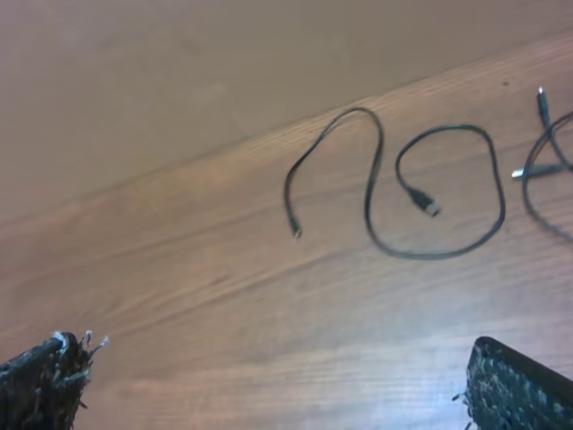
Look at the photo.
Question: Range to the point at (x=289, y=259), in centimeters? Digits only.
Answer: 50.3

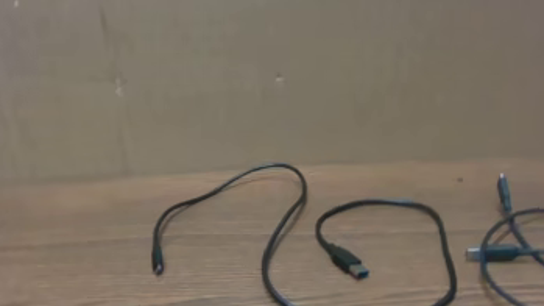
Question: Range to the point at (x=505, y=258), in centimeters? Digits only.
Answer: 42.5

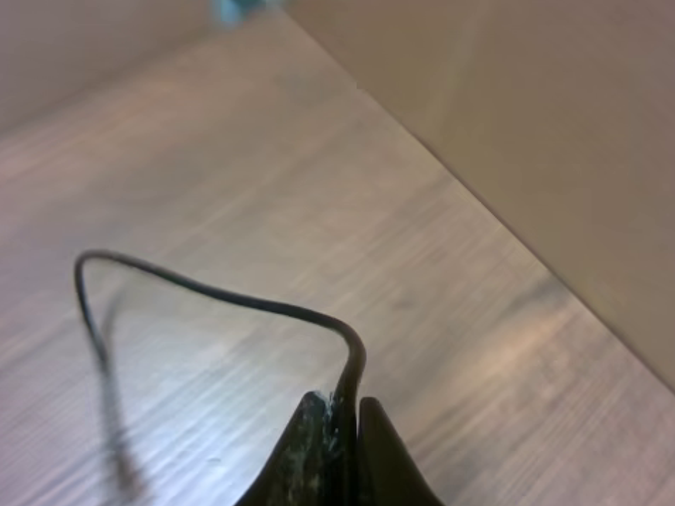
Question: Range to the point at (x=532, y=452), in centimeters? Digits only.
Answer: 31.9

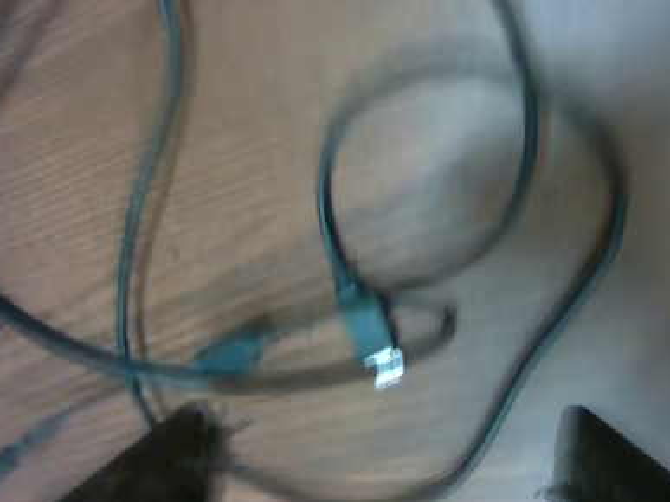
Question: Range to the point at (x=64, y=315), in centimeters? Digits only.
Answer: 29.7

